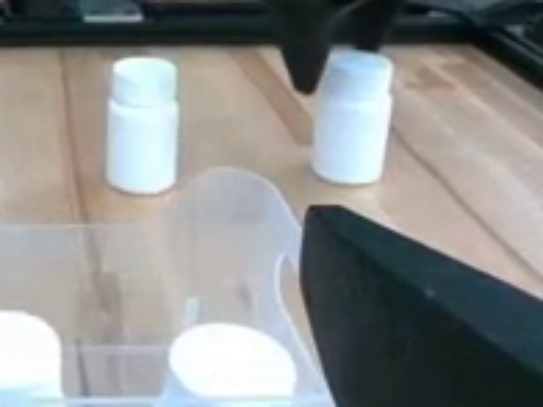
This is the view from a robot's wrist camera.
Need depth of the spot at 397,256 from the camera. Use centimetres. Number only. 10.2
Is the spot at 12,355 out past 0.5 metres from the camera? No.
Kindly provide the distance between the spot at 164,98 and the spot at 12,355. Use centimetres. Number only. 26.5
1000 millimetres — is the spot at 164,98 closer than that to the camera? Yes.
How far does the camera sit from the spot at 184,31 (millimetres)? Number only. 758
